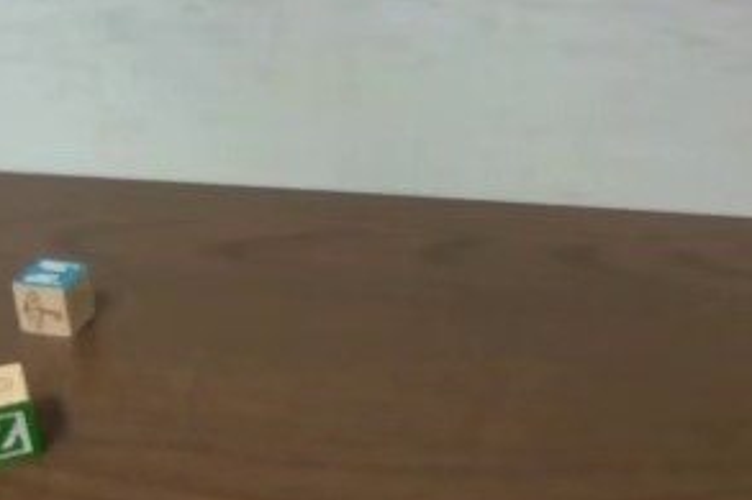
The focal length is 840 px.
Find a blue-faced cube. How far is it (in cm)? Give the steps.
Pixel: (55, 298)
Opposite edges: (16, 298), (93, 298)
Size in the image = 93 - 16 = 77 px
Real size: about 3.8 cm
Depth = focal length * real size / size in the image = 840 * 3.8 / 77 = 41.5 cm
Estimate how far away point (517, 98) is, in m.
0.568
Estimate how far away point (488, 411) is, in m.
0.400
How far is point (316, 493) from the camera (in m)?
0.348
